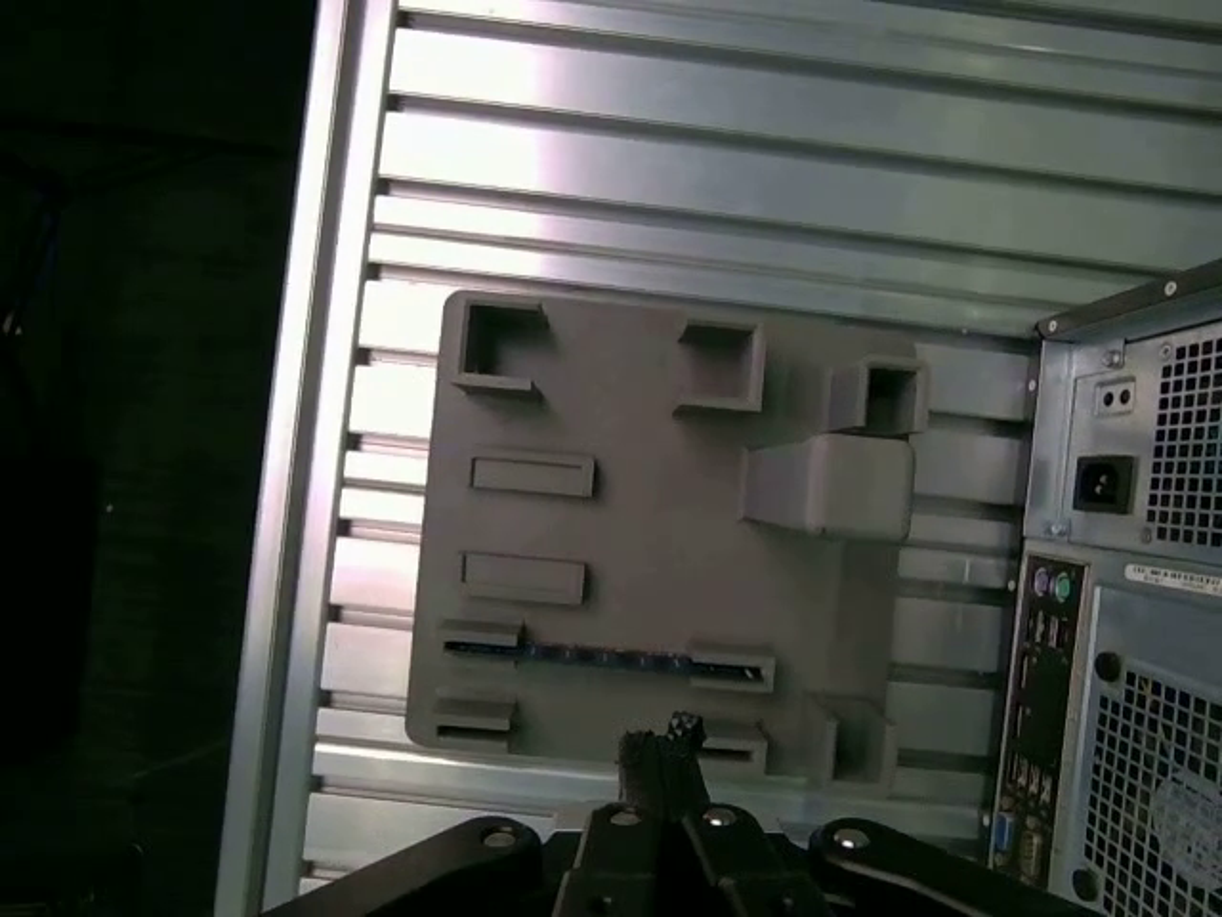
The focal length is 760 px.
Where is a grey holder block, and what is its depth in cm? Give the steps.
Position in the image: (833, 486)
Opposite edges: (823, 534), (831, 433)
Span in pixels = sqrt((831 - 823)^2 + (534 - 433)^2) = 101 px
Physical span ≈ 2.8 cm
Distance from the camera = focal length * physical span / span in pixels = 760 * 2.8 / 101 = 21.1 cm
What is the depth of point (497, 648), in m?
0.322
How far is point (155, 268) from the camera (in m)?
1.139
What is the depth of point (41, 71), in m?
1.131
